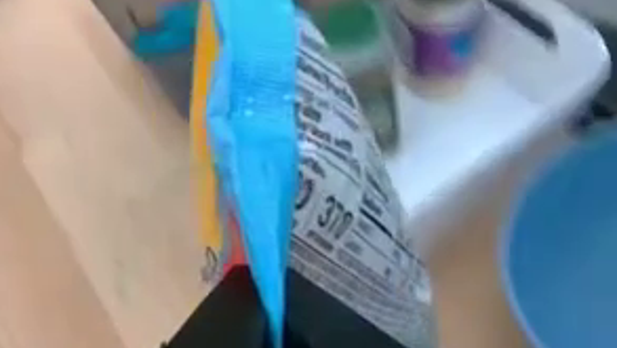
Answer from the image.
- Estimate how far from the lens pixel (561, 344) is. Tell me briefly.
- Measured from the camera, pixel (561, 344) is 35.3 centimetres away.
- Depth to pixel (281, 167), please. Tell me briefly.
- The depth of pixel (281, 167) is 9.9 centimetres.
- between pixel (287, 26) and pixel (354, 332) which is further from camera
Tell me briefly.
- Between pixel (354, 332) and pixel (287, 26), the one that lies farther from the camera is pixel (287, 26).
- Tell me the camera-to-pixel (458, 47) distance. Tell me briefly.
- The camera is separated from pixel (458, 47) by 42.9 centimetres.
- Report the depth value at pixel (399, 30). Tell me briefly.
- The depth of pixel (399, 30) is 43.3 centimetres.
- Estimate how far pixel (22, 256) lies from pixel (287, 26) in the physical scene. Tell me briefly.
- The estimated distance from pixel (22, 256) to pixel (287, 26) is 40.7 centimetres.
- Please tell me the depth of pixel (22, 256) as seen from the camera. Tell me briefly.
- From the viewpoint of this photo, pixel (22, 256) is 45.8 centimetres away.
